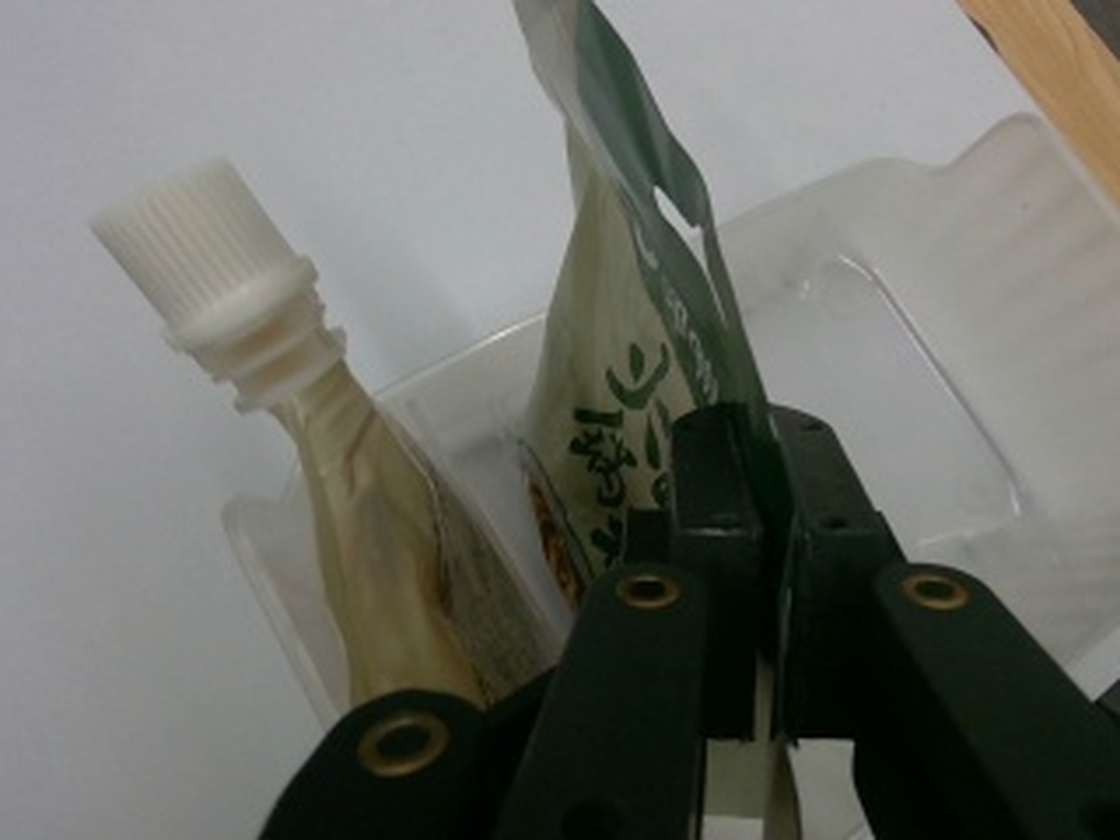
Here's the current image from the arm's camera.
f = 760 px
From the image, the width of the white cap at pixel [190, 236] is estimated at 1.6 cm.
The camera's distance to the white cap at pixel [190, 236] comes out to 8.6 cm.
